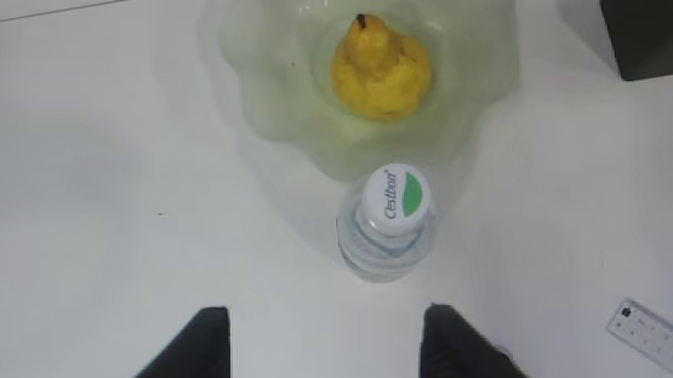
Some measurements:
side-to-side offset of the dark block at [650, 9] from fingertips -> right 22.7 centimeters
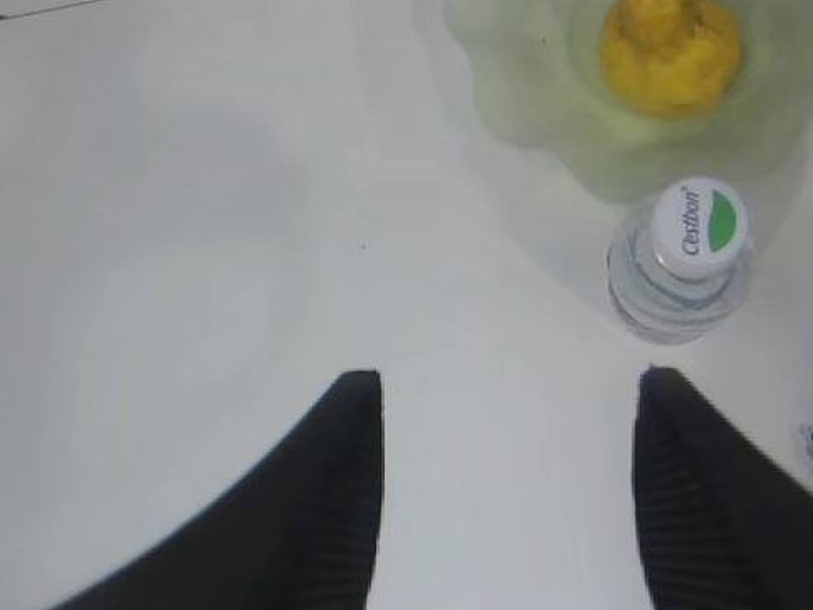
side-to-side offset of the bottle at [679, 259] from fingertips -> right 6.0 centimeters
